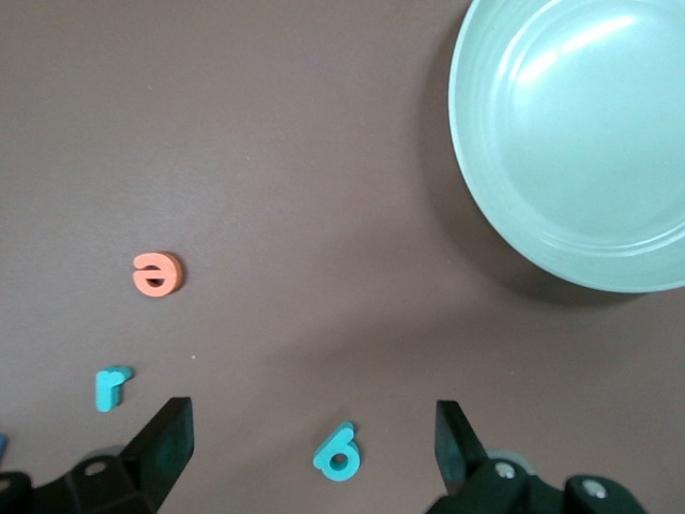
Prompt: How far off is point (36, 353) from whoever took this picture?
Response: about 248 millimeters

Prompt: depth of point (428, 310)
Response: about 243 millimeters

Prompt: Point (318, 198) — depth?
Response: about 238 millimeters

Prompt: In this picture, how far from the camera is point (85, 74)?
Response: about 234 millimeters

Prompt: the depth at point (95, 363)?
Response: about 248 millimeters

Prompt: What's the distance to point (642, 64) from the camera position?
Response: about 225 millimeters

